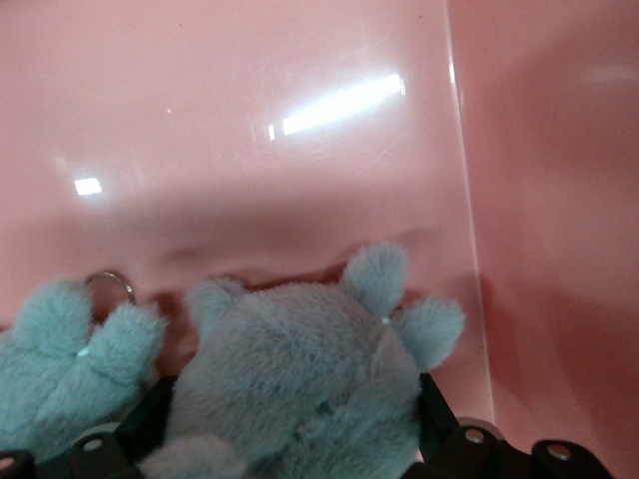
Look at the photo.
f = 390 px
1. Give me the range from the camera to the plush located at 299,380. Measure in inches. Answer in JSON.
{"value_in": 4.6}
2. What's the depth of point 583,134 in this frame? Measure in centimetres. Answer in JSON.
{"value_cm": 9.0}
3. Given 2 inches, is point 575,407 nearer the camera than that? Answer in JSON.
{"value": false}
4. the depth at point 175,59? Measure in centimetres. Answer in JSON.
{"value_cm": 14.7}
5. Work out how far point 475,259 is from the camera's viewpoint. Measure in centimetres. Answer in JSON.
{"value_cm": 16.3}
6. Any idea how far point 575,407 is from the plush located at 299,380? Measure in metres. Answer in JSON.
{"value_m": 0.085}
